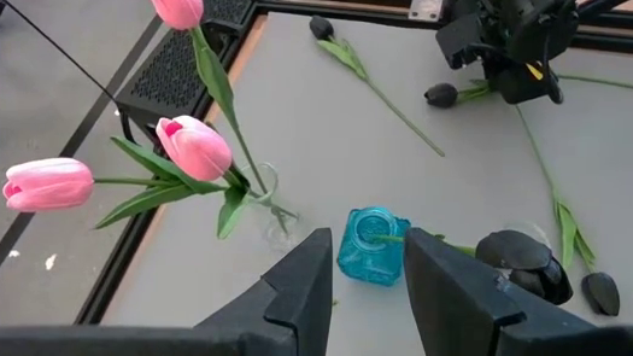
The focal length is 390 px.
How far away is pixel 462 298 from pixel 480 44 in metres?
0.46

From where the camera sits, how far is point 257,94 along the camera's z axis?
0.64m

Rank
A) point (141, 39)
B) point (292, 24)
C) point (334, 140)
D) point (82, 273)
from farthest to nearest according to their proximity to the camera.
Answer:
point (141, 39), point (82, 273), point (292, 24), point (334, 140)

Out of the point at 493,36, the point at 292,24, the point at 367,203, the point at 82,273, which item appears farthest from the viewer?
the point at 82,273

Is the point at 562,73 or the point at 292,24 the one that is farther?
the point at 292,24

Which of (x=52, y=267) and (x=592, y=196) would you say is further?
(x=52, y=267)

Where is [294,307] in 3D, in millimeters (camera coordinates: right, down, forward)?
(-4, 21, 64)

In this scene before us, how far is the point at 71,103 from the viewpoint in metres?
1.94

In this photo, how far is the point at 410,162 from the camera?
0.54 meters

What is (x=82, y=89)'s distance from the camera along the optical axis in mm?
1978

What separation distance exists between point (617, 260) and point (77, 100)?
218.8cm

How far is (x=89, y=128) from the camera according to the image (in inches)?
72.51

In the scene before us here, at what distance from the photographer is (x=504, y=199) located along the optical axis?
495 mm

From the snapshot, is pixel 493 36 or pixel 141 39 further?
pixel 141 39

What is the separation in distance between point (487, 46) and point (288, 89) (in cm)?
30.7

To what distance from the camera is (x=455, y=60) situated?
47.7cm

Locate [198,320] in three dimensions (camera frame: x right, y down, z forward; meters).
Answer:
(-0.144, 0.174, 0.480)

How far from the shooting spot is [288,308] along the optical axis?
6.4 cm

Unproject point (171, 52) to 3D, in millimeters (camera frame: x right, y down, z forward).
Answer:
(-412, -359, 1138)

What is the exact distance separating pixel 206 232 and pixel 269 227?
0.289ft

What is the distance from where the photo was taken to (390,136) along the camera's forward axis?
56.8cm

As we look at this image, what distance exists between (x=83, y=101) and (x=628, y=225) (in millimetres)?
2152

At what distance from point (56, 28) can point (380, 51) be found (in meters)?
2.33
